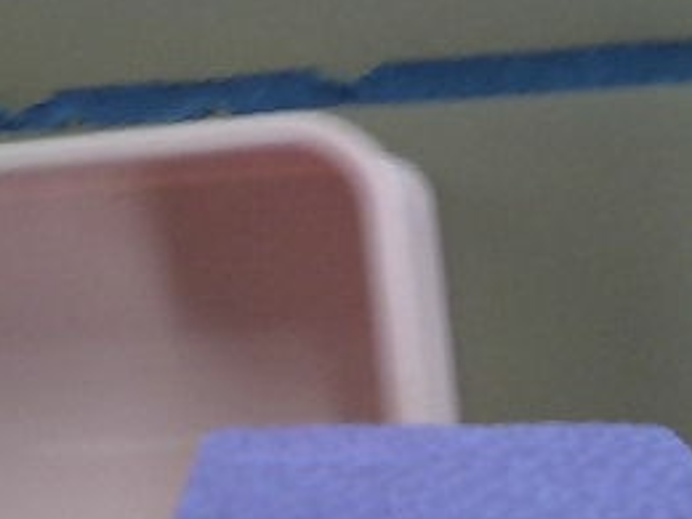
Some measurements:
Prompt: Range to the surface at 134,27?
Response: 29.3 centimeters

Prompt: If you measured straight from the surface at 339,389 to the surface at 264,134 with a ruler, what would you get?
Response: 12.1 centimeters

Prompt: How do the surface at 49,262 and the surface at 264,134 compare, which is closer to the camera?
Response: The surface at 264,134

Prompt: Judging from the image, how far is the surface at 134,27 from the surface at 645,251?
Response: 13.1 centimeters

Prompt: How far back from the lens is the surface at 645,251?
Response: 27.6 centimeters

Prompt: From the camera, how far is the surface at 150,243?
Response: 29.6 centimeters

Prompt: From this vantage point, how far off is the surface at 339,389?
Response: 29.1 centimeters

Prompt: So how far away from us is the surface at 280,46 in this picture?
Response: 28.6 centimeters

